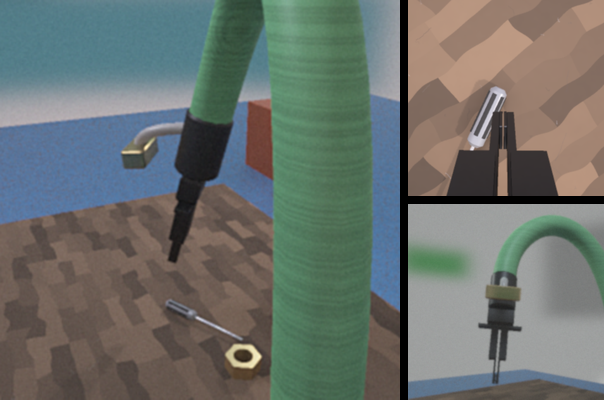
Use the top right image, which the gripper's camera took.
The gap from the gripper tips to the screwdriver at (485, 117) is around 0.071 m.
